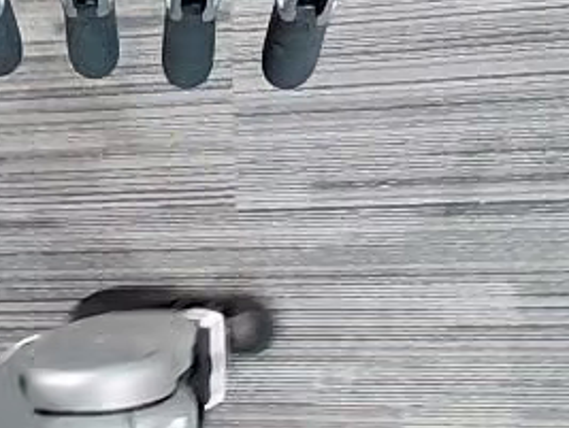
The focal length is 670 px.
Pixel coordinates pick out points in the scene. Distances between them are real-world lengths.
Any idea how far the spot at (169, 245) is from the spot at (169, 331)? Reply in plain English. approx 23.8 centimetres
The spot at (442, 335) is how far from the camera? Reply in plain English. The spot at (442, 335) sits about 63.9 centimetres away.
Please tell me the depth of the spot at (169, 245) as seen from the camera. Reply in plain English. About 61.8 centimetres.
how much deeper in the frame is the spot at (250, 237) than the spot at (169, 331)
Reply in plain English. The spot at (250, 237) is farther by 24.0 centimetres.
